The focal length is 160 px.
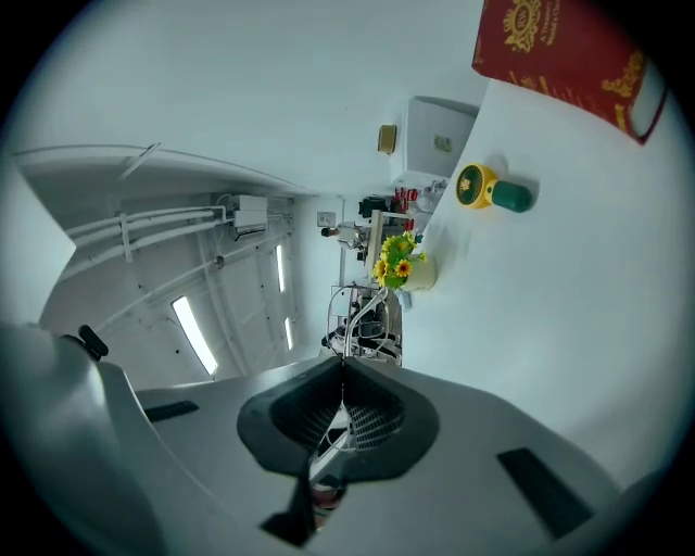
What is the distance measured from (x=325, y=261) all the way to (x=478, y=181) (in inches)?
195.62

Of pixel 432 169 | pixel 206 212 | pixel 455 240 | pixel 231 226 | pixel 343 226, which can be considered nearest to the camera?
pixel 455 240

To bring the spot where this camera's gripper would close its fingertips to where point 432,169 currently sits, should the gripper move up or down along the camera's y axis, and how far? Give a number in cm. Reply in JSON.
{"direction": "up", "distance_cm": 43.2}

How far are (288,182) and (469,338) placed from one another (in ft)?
9.88

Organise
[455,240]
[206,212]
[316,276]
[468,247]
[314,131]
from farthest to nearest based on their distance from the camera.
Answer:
[316,276] > [206,212] > [314,131] > [455,240] > [468,247]

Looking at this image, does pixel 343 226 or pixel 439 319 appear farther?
pixel 343 226

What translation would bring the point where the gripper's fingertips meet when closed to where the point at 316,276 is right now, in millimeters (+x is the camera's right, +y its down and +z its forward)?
(-865, -31, 5102)

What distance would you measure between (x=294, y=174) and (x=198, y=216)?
1.31 m

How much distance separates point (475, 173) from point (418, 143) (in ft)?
1.30

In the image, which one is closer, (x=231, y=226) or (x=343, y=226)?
(x=231, y=226)

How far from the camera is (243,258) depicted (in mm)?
3371

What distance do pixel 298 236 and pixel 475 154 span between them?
5.21m

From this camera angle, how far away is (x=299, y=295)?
5359 mm

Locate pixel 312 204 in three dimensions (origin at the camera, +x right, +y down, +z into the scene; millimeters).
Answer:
(-985, -2227, 4849)

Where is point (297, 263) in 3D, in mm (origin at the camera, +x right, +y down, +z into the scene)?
(-1517, -402, 5199)

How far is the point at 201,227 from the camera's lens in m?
1.61

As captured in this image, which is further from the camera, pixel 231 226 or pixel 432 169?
pixel 231 226

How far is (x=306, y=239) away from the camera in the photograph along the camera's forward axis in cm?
504.0

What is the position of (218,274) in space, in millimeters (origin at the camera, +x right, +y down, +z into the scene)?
(-2377, -29, 2682)

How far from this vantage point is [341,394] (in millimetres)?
97

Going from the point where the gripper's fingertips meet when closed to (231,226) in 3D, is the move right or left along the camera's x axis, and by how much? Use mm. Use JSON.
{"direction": "left", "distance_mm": 2006}

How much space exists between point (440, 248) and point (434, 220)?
0.319ft

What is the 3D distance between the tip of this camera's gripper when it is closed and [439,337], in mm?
363

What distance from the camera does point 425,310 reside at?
47.2 centimetres

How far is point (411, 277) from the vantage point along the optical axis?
0.44m

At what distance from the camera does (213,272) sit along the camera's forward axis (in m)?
2.56

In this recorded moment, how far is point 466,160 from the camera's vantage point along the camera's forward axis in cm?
26.7
